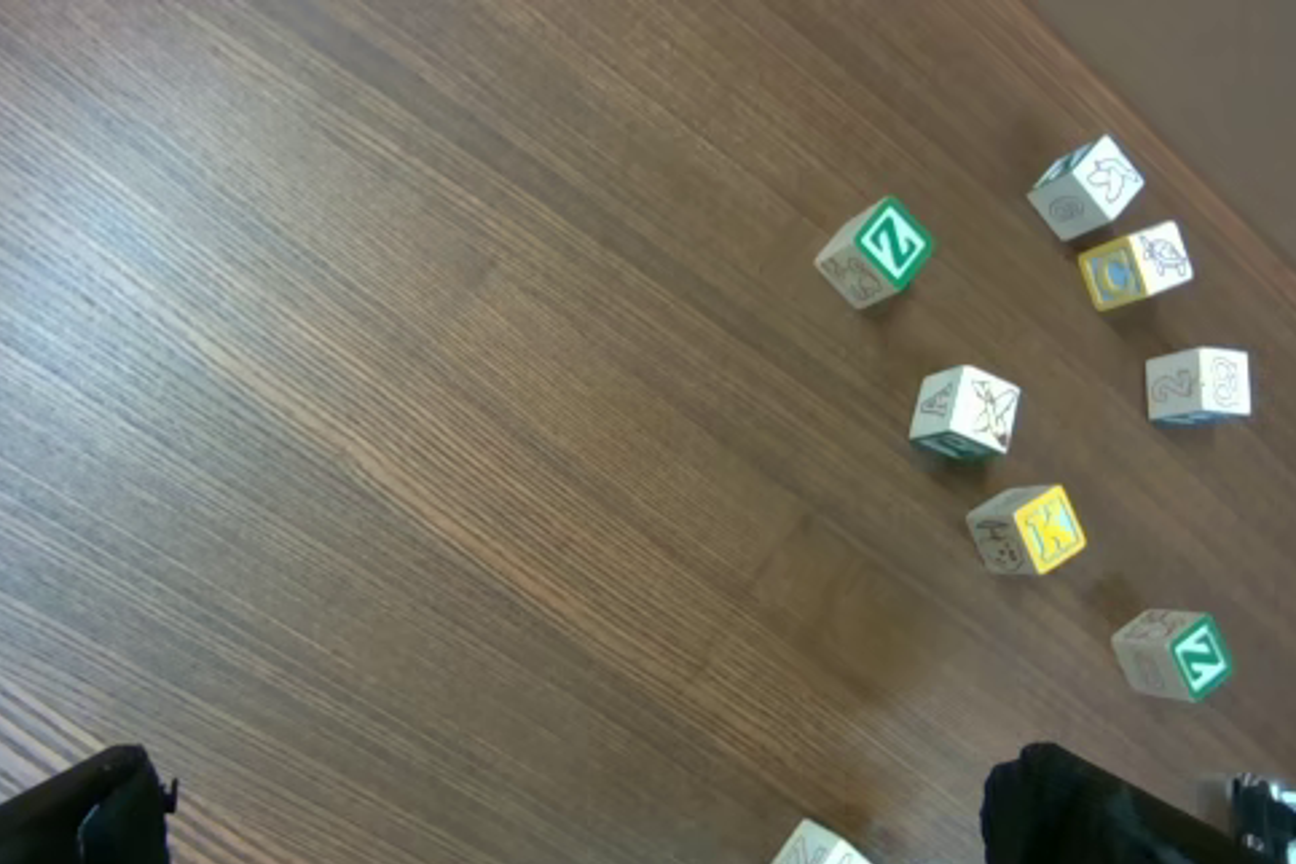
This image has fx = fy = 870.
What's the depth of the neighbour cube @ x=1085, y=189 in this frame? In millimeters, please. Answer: Looks like 392 mm.
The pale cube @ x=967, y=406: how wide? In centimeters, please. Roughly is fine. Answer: Something like 4 cm.
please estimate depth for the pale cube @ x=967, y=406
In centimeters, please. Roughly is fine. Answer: 36 cm, roughly.
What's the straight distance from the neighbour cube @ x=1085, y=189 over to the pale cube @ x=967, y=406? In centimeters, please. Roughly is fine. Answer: I get 13 cm.
